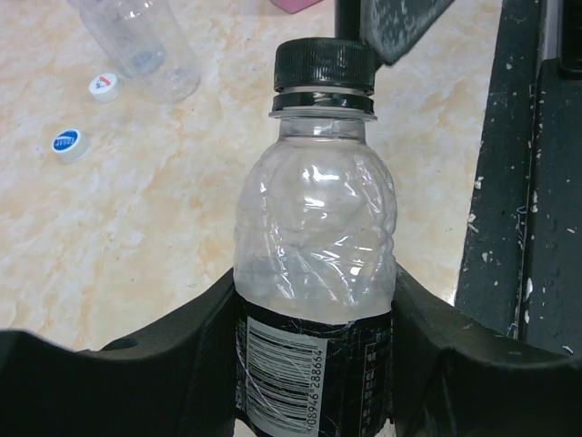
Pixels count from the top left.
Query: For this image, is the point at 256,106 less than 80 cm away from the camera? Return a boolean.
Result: true
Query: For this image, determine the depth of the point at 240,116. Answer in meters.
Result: about 0.366 m
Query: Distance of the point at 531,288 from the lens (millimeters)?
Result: about 229 mm
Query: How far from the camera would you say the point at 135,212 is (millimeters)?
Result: about 336 mm
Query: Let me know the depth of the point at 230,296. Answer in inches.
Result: about 4.3 in
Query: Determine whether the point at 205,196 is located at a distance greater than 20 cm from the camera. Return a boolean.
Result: true
